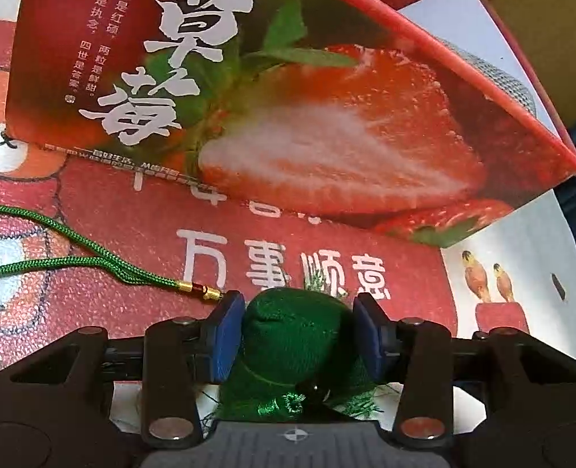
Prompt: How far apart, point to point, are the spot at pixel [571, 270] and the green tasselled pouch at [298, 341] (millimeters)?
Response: 426 millimetres

